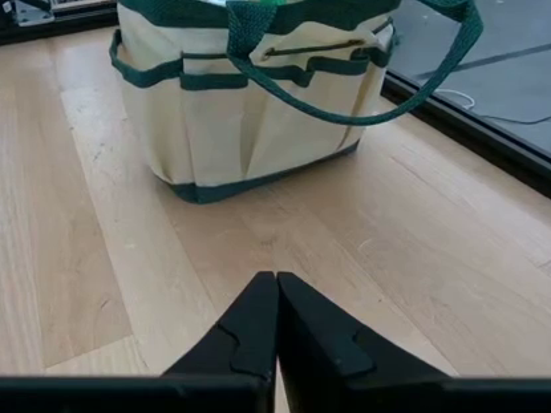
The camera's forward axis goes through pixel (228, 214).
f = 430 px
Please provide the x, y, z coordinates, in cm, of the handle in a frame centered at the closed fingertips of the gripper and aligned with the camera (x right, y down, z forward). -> (0.0, -11.7, 10.1)
